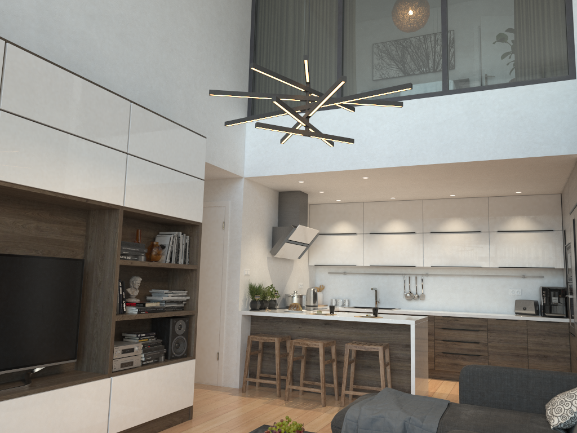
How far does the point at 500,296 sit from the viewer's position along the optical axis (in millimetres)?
6786

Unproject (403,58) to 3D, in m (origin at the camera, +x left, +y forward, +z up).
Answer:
(-1.22, 5.33, 1.68)

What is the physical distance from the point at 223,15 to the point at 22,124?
333 cm

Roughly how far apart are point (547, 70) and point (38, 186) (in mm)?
4473

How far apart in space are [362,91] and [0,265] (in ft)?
12.9

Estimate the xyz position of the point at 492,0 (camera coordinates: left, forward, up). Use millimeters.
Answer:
(-2054, 5024, 2167)

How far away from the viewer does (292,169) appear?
5.65 metres

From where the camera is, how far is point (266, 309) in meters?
5.97

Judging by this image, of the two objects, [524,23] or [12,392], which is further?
[524,23]

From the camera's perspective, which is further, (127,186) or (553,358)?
(553,358)

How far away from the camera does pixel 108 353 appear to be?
3.44 meters

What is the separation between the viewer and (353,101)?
2.62 meters

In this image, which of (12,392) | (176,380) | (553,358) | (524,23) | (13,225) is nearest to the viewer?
(12,392)

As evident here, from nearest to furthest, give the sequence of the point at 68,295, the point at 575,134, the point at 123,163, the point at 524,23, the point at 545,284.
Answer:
the point at 68,295 < the point at 123,163 < the point at 575,134 < the point at 524,23 < the point at 545,284

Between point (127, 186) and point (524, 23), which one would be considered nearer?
point (127, 186)

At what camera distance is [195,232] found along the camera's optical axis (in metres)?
4.48

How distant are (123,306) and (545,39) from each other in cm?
449

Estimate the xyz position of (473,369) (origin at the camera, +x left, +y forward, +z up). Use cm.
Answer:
(-126, 342, -104)

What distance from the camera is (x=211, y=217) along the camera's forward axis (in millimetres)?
6011

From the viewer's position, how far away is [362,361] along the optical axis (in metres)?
5.27

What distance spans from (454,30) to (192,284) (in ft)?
12.0

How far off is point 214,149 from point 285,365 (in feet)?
8.28

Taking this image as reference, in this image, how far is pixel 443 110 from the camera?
5.04 m
